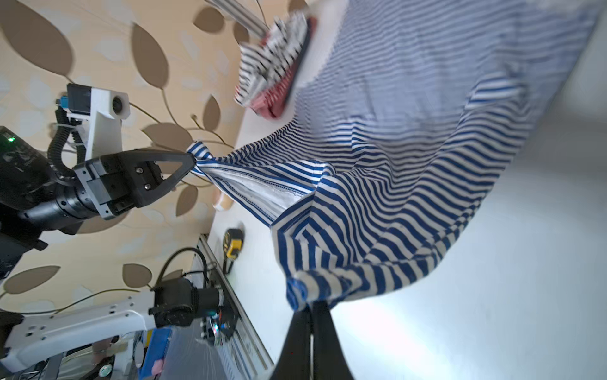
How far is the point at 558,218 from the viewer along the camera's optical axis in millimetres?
167

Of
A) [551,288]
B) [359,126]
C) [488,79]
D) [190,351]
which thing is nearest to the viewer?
[551,288]

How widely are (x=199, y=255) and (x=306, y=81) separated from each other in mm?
641

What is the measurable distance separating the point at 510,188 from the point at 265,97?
49.1 cm

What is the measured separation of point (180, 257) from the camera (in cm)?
81.5

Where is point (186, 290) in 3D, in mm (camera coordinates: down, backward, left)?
(233, -513, 290)

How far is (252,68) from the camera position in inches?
20.51

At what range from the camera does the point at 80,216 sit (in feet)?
0.875

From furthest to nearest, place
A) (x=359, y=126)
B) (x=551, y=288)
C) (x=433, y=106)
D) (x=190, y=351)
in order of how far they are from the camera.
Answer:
(x=190, y=351), (x=359, y=126), (x=433, y=106), (x=551, y=288)

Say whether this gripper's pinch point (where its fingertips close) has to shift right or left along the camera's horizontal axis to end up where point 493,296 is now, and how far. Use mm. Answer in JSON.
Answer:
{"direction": "right", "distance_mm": 163}

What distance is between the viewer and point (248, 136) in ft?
2.244

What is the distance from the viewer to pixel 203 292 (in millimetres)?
543

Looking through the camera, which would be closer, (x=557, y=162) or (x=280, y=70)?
(x=557, y=162)

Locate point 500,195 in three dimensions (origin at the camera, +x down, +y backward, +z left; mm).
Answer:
(7, -195, -178)

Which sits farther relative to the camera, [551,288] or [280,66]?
[280,66]

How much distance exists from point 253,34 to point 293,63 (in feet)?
1.320

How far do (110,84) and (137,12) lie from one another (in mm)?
204

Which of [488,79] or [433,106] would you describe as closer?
[488,79]

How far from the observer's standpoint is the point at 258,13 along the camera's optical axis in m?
0.718

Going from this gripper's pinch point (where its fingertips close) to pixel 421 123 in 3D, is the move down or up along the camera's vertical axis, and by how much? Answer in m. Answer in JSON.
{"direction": "up", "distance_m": 0.120}

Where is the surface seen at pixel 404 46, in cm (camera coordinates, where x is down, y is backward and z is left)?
(-17.7, -28.5, -13.2)

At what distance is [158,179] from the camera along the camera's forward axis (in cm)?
29.7

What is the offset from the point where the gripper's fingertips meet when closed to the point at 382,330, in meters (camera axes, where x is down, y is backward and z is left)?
(0.105, -0.153, -0.088)

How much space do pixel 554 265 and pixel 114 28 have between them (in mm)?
955

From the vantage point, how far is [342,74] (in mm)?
380

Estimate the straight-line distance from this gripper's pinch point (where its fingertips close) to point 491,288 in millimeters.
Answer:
190

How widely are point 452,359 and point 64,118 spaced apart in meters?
0.489
